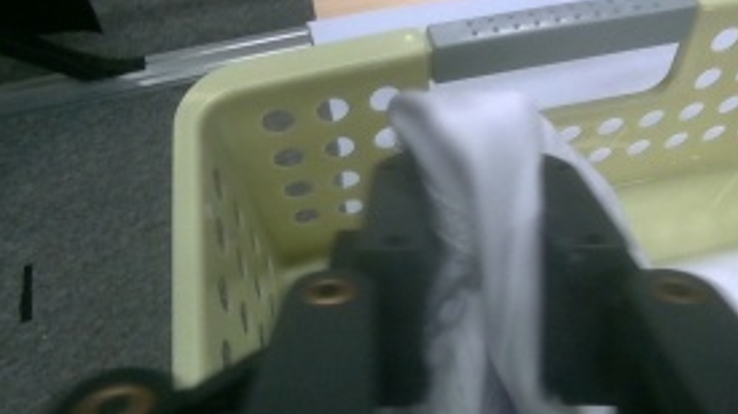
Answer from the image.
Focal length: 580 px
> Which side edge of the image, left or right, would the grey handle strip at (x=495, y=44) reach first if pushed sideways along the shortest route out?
right
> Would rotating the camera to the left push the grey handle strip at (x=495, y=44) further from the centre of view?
yes
